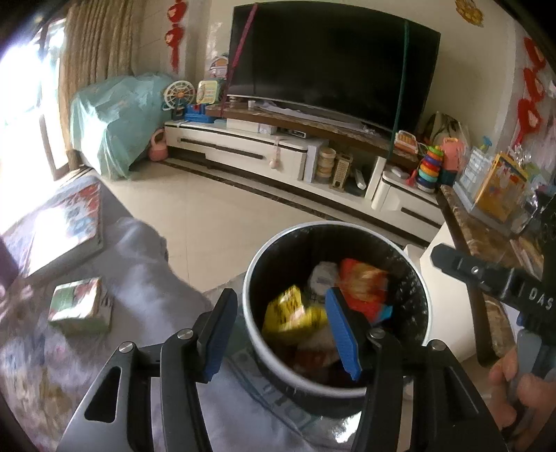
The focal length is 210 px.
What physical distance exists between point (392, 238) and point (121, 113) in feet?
6.297

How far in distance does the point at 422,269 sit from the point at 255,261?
32.98 inches

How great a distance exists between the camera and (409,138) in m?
0.854

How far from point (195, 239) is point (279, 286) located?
0.768m

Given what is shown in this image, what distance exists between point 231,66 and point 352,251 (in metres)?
1.267

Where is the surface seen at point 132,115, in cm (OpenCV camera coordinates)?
(-104.8, -86.0, 105.2)

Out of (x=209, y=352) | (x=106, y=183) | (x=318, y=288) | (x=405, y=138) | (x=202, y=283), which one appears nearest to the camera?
(x=209, y=352)

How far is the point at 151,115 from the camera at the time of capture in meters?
1.163

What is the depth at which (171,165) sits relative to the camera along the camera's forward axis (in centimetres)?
137.5

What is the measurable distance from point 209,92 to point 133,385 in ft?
5.240

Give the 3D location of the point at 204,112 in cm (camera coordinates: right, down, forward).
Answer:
(-50.1, -82.6, 116.9)

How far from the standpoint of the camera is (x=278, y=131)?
113.2 centimetres

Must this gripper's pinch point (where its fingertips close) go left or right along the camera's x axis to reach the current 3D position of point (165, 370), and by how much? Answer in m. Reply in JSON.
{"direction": "left", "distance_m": 0.036}

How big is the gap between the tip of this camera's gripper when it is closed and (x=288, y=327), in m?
0.068

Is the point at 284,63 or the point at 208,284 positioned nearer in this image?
the point at 208,284

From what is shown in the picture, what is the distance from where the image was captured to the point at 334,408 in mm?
139

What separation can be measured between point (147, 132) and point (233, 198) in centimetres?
90.1

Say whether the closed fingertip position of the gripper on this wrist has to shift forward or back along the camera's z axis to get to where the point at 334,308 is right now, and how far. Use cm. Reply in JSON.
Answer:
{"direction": "back", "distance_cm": 2.8}

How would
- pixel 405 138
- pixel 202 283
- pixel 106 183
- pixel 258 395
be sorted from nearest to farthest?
1. pixel 258 395
2. pixel 202 283
3. pixel 405 138
4. pixel 106 183

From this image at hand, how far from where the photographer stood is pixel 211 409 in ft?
0.389

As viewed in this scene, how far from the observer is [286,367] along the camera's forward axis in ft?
0.458

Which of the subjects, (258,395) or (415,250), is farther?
(415,250)

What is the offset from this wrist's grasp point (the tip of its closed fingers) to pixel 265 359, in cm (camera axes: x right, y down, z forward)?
(-1.2, 6.0, 1.9)

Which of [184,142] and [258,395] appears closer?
[258,395]

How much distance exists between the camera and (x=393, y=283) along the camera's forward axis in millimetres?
241

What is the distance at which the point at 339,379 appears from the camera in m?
0.189

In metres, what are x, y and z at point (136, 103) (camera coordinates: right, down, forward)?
(-1.062, -0.988, 1.068)
